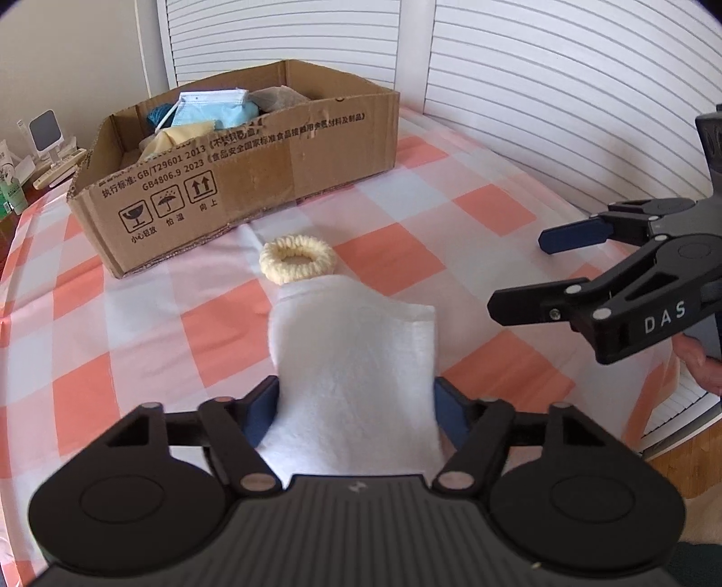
Operator: Tell me how far it is between point (503,404) and point (172,99). Give it in cm. Answer in JSON.
Robot: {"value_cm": 45.4}
Operator: Estimate how far from the lens point (463,58) is. Give it in cm. Answer in JSON.
Robot: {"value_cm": 34.7}
Operator: Distance from camera: which is greater, point (598,400) or point (141,123)? Answer in JSON.
Robot: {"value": "point (141,123)"}
Operator: If I'm looking through this camera, how far away is point (503,404)? Give it in cm. Answer in JSON.
Robot: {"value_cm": 9.3}
Operator: how far away is point (585,357) from point (463,58)
Give it in cm. Answer in JSON.
Robot: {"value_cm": 40.4}
Operator: How far is point (172,99) from where the picture was taken? Give it in cm. Answer in JSON.
Robot: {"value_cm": 31.5}
Operator: Would point (199,197) be farther from the viewpoint than point (585,357)? Answer in JSON.
Robot: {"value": true}
Operator: How far from point (141,123) is point (598,400)? Give it in cm. Answer in JSON.
Robot: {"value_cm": 52.2}
